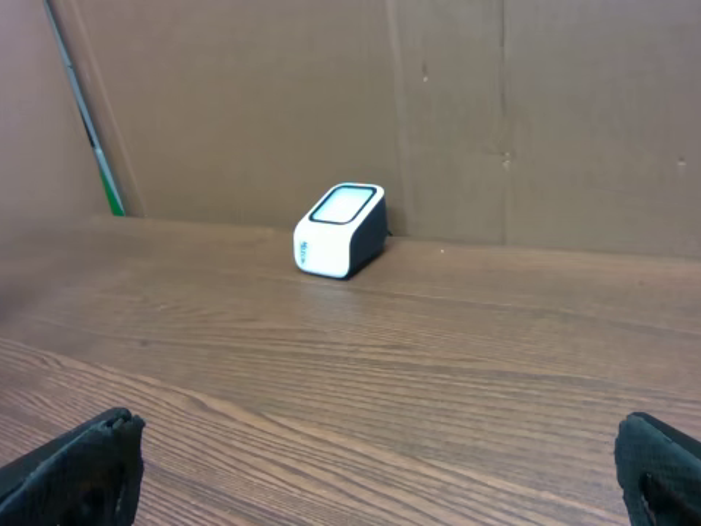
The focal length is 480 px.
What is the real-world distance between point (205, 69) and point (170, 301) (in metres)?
0.402

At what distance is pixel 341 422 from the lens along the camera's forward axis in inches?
14.65

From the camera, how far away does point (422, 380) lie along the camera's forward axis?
1.318 feet

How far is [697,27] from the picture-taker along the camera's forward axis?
438mm

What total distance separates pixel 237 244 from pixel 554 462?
589 millimetres

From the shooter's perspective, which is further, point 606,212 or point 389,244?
point 389,244

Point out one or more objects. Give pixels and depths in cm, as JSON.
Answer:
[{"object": "cardboard wall", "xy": [586, 101], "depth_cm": 51.4}, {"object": "scanner", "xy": [341, 231], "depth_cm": 58.7}]

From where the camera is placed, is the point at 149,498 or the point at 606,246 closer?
the point at 149,498

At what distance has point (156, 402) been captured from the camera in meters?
0.433

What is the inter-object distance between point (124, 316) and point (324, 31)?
0.450 meters

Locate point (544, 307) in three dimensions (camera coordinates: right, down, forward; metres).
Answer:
(0.201, 0.046, 0.475)

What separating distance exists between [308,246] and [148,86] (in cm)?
50.3

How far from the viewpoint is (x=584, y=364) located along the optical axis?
386 millimetres

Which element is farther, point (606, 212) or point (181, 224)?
point (181, 224)

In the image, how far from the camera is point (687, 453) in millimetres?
73

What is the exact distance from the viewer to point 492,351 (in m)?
0.423

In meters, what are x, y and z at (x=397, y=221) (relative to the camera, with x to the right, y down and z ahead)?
(0.072, -0.062, 0.702)

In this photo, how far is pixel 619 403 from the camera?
0.341m
